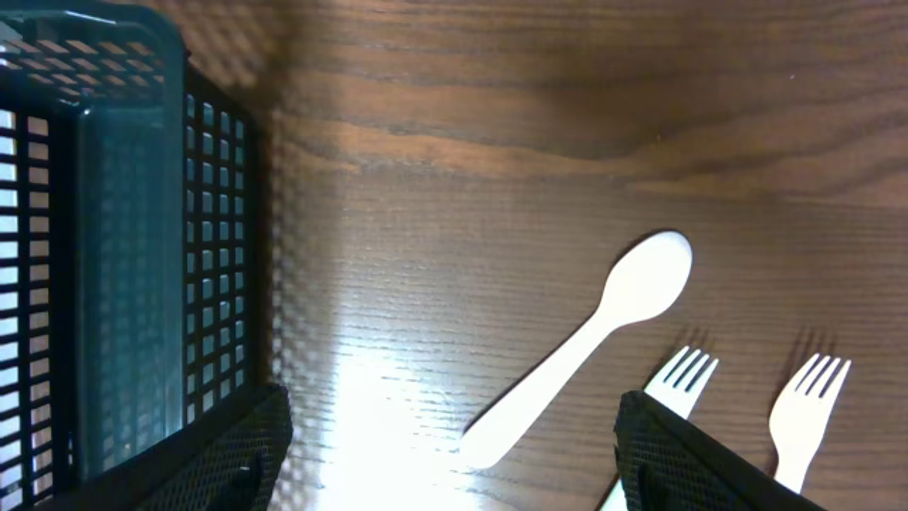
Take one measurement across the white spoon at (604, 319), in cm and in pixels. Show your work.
Actual size ≈ 16.0 cm
Edge pixels: (460, 449), (689, 243)
Size in the image = sqrt((689 - 460)^2 + (449 - 243)^2) = 308 px
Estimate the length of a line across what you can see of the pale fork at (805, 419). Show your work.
Actual size ≈ 2.5 cm
Edge pixels: (774, 408), (824, 427)
Size in the image = sqrt((824 - 774)^2 + (427 - 408)^2) = 53 px
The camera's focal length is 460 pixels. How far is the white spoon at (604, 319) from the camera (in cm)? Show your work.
Distance = focal length * actual size / size in the image = 460 * 16.0 / 308 = 23.9 cm
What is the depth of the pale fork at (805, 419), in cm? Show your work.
Distance = focal length * actual size / size in the image = 460 * 2.5 / 53 = 21.7 cm
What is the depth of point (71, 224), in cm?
24.3
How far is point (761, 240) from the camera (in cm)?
23.0
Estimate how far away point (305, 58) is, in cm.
24.1
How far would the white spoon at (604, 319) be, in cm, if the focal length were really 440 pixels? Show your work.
Distance = focal length * actual size / size in the image = 440 * 16.0 / 308 = 22.9 cm
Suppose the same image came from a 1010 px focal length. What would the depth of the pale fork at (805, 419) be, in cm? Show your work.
Distance = focal length * actual size / size in the image = 1010 * 2.5 / 53 = 47.6 cm
